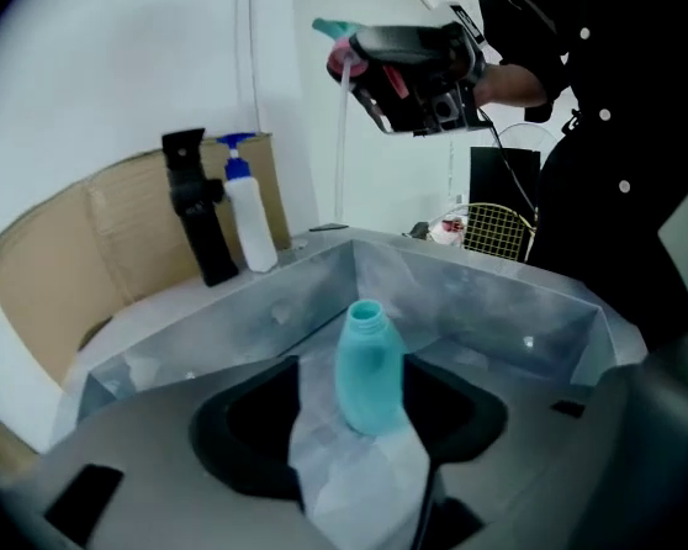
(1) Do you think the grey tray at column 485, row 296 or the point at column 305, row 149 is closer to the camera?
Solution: grey tray at column 485, row 296
